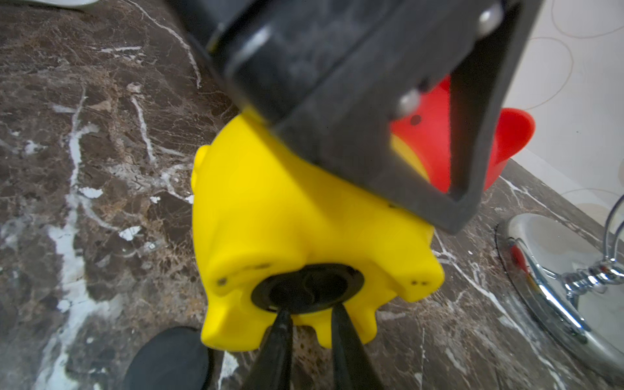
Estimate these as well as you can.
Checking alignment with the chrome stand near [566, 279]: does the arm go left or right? Hmm, right.
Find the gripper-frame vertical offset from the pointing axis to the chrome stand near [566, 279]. It's 0.065 m down in the gripper's frame.
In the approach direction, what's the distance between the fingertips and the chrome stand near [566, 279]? The chrome stand near [566, 279] is 0.084 m ahead.
